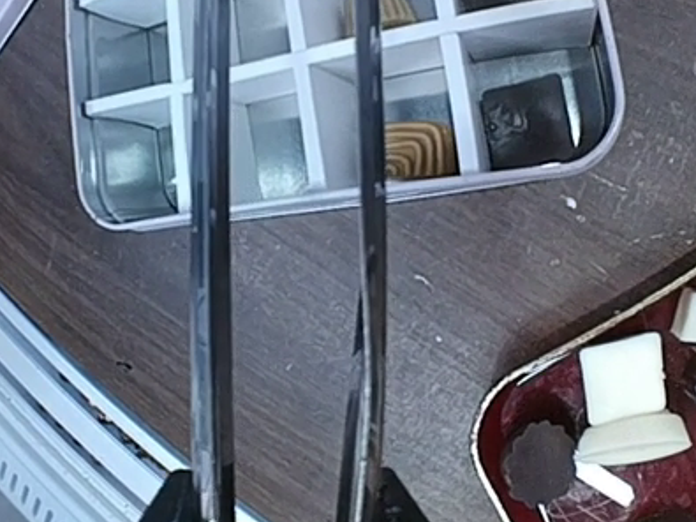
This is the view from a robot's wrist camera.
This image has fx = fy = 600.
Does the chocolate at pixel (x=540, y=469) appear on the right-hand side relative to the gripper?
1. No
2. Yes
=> 2
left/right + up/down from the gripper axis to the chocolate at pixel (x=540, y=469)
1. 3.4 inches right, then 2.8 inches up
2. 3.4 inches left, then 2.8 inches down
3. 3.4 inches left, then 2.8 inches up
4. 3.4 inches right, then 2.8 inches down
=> 4
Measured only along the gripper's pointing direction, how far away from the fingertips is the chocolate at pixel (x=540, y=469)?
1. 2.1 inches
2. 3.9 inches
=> 1
